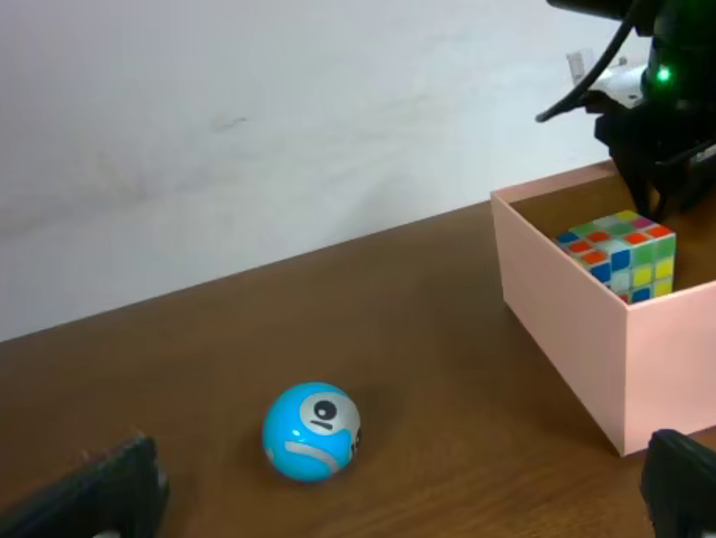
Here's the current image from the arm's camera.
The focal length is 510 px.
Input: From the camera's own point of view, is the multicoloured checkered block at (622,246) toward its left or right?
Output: Right
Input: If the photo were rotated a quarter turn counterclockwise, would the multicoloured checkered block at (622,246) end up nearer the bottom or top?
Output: Top
